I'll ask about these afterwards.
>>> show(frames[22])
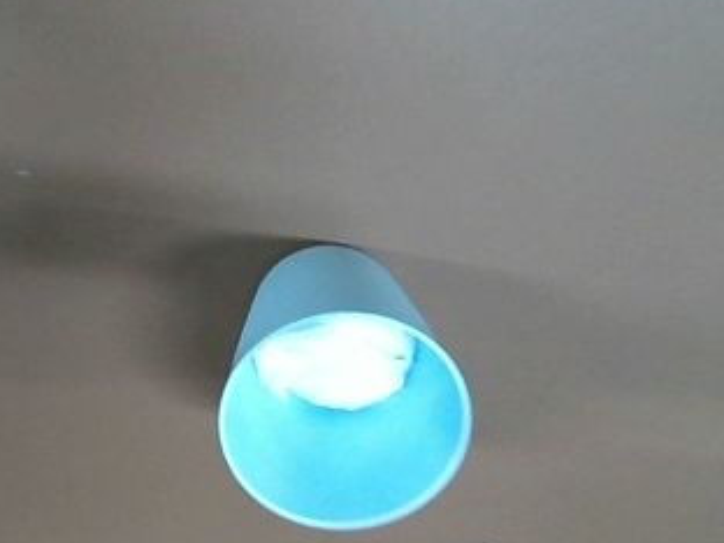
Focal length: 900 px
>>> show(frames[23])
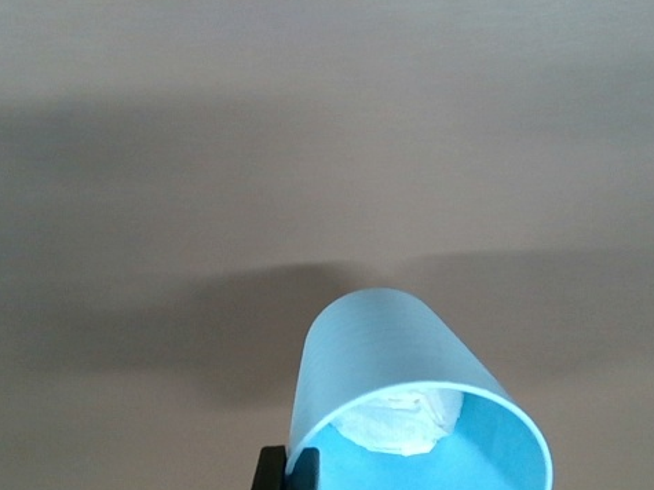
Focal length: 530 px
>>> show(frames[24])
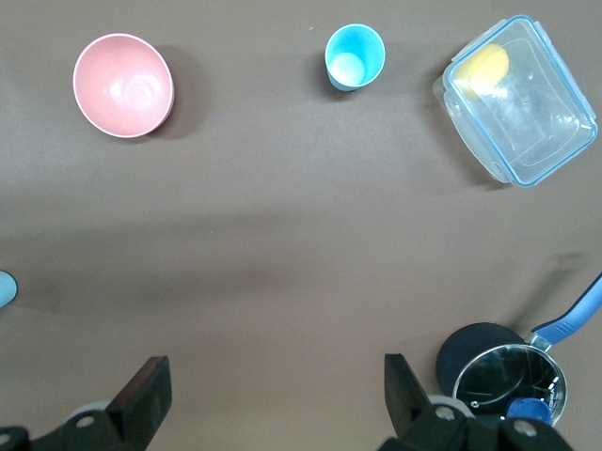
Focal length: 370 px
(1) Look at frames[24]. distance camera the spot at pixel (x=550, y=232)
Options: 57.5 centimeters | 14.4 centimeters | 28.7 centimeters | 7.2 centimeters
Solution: 57.5 centimeters
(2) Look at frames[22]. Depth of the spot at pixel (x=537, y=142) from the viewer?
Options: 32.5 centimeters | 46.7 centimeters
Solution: 32.5 centimeters
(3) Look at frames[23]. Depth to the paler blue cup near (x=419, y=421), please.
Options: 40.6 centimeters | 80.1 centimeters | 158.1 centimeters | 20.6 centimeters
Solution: 20.6 centimeters
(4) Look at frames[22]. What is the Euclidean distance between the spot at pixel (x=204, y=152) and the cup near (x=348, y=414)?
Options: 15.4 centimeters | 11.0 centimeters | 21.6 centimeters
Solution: 11.0 centimeters
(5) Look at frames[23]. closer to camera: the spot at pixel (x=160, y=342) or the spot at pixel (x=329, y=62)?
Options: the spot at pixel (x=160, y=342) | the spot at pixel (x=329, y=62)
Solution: the spot at pixel (x=329, y=62)
